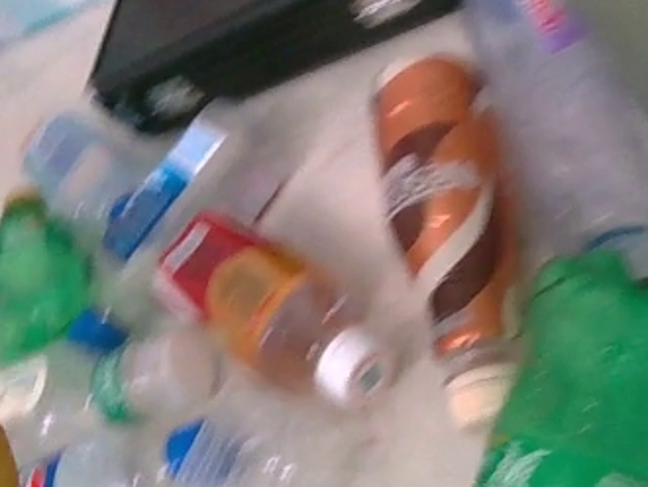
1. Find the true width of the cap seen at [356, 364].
32 mm
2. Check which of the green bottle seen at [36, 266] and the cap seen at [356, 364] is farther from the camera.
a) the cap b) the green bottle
b
